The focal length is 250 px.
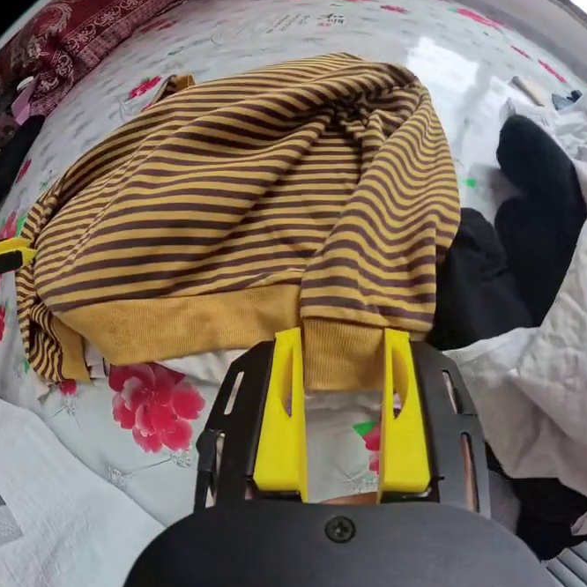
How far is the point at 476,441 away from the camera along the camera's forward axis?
0.05m

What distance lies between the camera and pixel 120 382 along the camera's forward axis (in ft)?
0.71

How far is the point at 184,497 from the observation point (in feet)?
0.58

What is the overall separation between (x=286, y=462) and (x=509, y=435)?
161mm

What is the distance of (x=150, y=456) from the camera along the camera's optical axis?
19.3cm

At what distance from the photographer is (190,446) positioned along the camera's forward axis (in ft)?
0.63

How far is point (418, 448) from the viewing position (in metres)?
0.05

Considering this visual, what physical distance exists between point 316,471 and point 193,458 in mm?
117

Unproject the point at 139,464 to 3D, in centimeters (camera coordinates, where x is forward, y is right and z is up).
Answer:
(19.0, -16.9, -16.5)

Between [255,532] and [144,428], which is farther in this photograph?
[144,428]

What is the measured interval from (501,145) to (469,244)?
0.17 m

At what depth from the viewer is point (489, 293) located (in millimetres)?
159

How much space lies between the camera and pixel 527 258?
156 millimetres

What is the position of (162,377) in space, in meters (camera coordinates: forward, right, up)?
(0.212, -0.128, -0.075)

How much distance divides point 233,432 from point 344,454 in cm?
14.7

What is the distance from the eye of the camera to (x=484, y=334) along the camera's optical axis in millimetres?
126

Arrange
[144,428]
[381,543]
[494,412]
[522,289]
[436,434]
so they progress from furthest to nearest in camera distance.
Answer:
[144,428] > [522,289] > [494,412] > [436,434] > [381,543]

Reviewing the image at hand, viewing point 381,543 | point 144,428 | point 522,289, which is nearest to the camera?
point 381,543

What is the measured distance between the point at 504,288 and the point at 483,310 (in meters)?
0.05

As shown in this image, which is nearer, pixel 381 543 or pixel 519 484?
pixel 381 543

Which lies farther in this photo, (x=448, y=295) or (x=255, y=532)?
(x=448, y=295)

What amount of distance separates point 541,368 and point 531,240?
140 mm

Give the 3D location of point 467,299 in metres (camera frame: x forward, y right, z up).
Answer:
(0.150, 0.125, 0.000)
